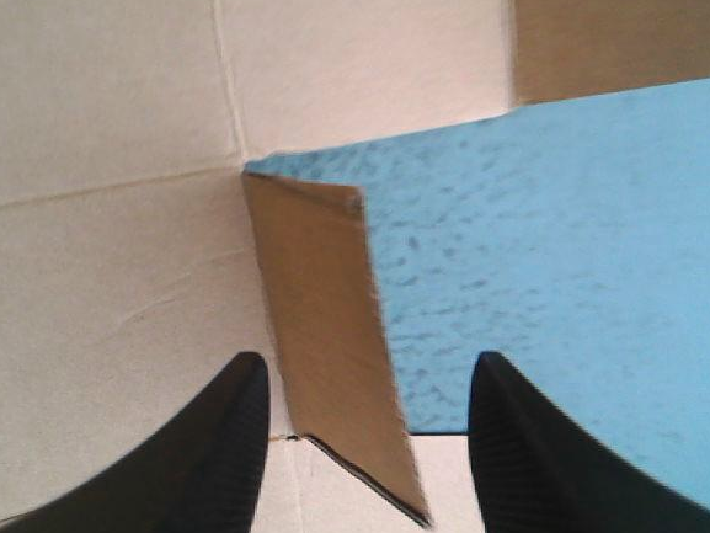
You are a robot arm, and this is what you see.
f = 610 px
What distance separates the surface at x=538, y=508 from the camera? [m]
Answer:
0.083 meters.
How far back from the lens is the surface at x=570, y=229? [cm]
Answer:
25.5 centimeters.
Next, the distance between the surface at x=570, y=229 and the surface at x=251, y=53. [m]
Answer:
0.147 meters.
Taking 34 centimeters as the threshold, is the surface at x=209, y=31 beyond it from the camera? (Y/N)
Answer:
N.
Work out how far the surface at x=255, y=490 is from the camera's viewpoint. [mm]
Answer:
112 millimeters.
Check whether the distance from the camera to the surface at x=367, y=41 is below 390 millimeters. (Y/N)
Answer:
Y.
